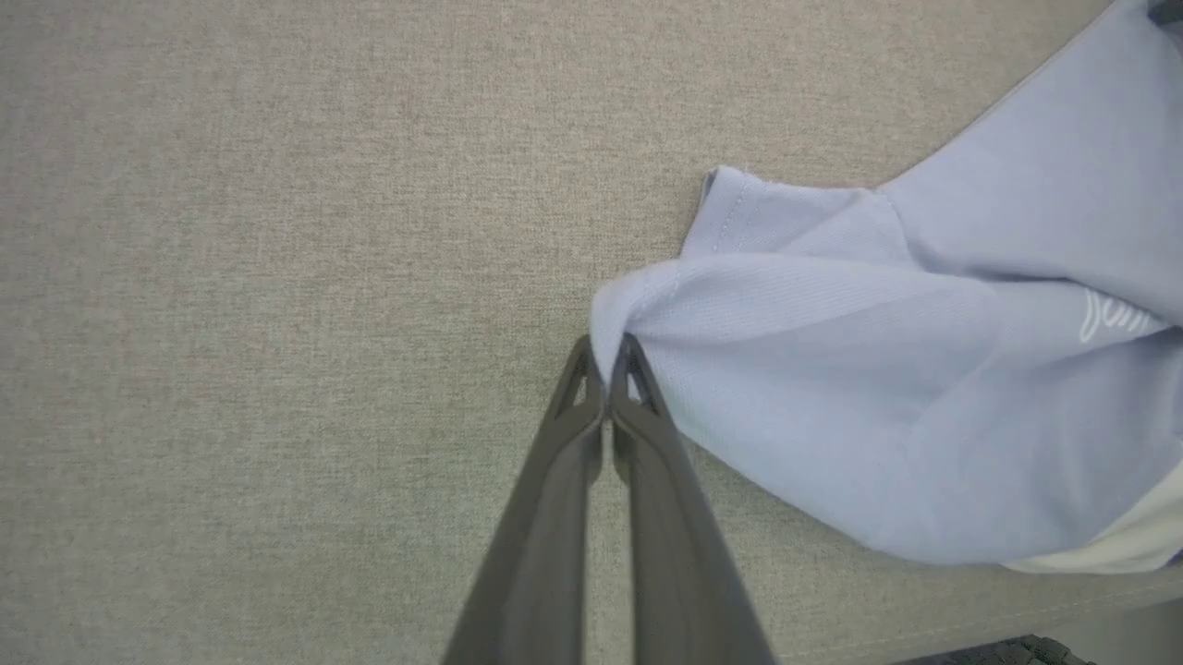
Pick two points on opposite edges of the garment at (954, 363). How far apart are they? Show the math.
Physical size ≈ 15.1 cm
Edge pixels: (880, 186), (1035, 555)
Apparent size = √((1035 − 880)² + (555 − 186)²) = 400 px
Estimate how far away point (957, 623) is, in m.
0.168
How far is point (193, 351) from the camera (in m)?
0.143
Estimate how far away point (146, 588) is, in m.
0.134
